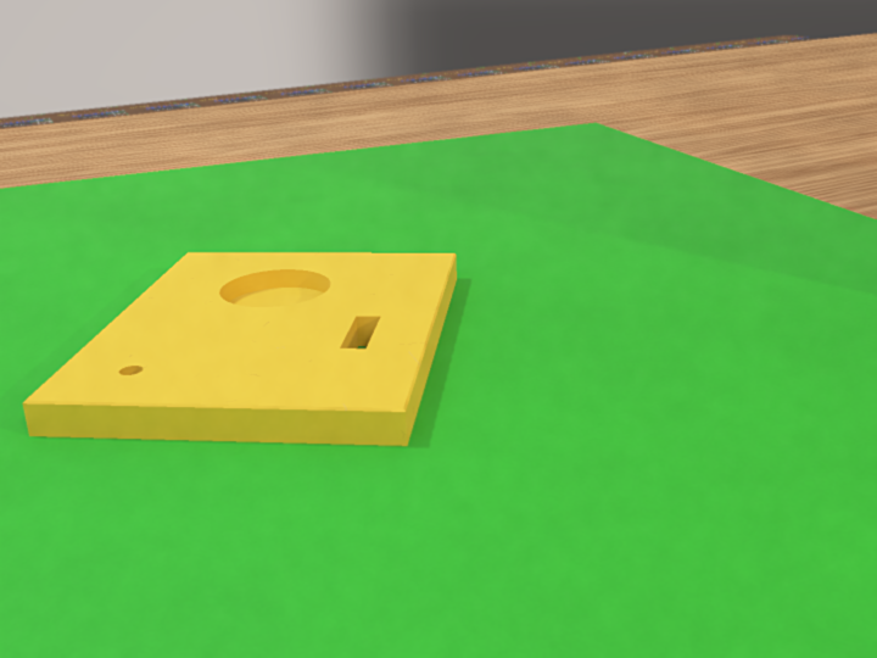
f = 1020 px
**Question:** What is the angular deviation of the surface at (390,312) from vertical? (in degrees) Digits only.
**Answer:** 90

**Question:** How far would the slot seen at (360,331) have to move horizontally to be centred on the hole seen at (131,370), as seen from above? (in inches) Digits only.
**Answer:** 2.2

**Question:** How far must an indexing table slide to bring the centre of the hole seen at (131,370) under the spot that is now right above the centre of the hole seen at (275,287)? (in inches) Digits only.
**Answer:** 2.4

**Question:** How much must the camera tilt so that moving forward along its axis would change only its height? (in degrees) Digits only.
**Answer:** 68

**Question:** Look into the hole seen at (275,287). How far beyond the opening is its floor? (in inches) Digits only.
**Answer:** 0.2

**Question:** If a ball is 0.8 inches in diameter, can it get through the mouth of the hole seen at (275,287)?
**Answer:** Yes.

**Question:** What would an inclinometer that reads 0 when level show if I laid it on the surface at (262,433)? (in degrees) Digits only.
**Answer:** 90

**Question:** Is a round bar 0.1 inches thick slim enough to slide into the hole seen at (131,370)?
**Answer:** Yes.

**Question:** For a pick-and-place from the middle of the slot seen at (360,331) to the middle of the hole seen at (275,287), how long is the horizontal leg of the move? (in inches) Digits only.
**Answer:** 1.7

